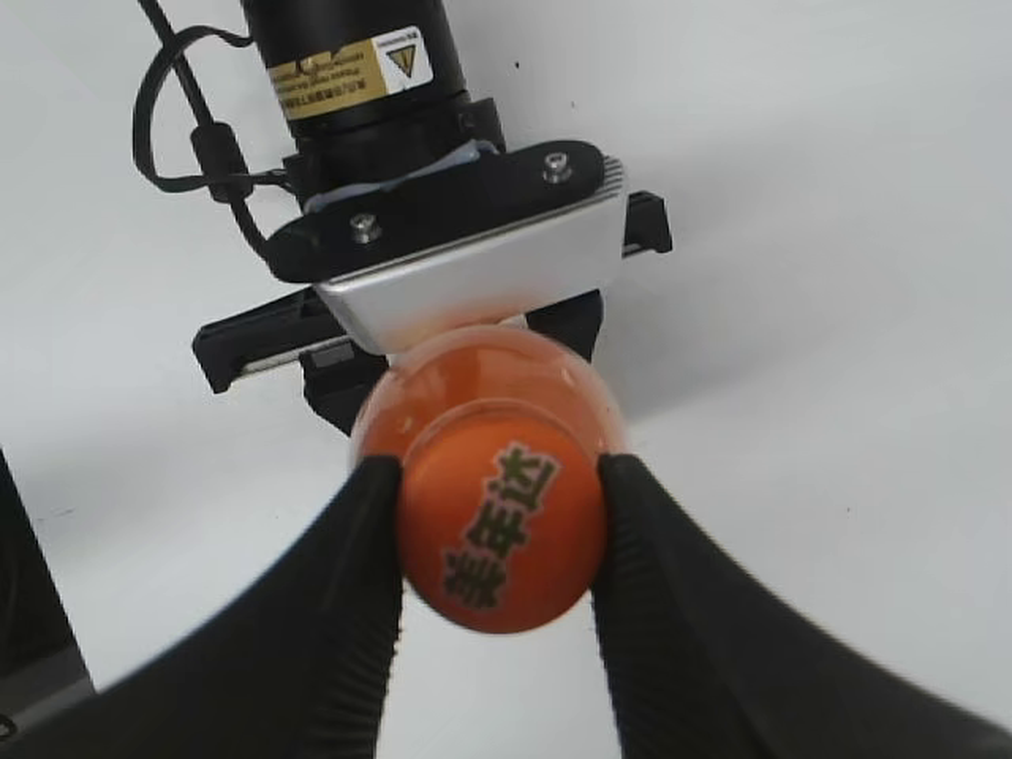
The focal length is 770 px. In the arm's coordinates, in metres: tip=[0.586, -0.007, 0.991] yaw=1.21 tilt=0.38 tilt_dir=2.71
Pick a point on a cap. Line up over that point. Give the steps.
Cap: pixel (503, 538)
Going straight down, the gripper lands at: (502, 514)
Offset right in the picture ~ 0.000 m
Offset up in the picture ~ 0.001 m
Picture right, in the arm's axes = (cos(yaw), sin(yaw)) = (cos(1.21), sin(1.21)) = (0.353, 0.936)
Picture up, in the arm's axes = (-sin(yaw), cos(yaw)) = (-0.936, 0.353)
Move = offset right * picture right + offset up * picture up = 0.000 * (0.353, 0.936) + 0.001 * (-0.936, 0.353) = (-0.001, 0.000) m
New position = tip + move = (0.586, -0.007) + (-0.001, 0.000) = (0.585, -0.007) m
Length of the move = sqrt((-0.001)**2 + 0.000**2) = 0.001 m
Already lined up (within 0.02 m)? 0.001 < 0.02, so yes
